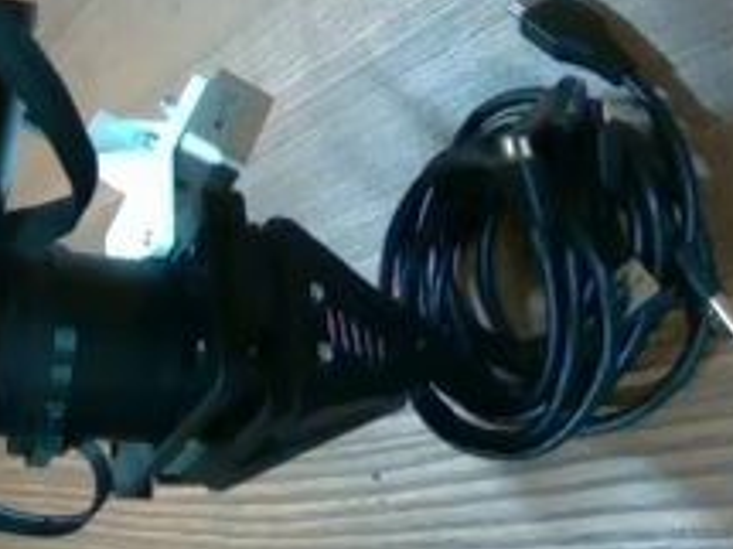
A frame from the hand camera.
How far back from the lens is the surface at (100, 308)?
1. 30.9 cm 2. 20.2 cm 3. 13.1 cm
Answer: 1. 30.9 cm
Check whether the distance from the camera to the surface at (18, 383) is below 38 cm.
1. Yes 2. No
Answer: 1. Yes
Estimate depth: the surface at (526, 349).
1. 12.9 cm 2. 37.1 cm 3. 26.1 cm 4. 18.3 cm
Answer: 2. 37.1 cm
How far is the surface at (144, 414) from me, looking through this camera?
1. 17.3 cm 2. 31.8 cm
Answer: 2. 31.8 cm
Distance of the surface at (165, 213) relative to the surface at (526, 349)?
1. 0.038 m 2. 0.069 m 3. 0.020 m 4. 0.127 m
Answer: 4. 0.127 m
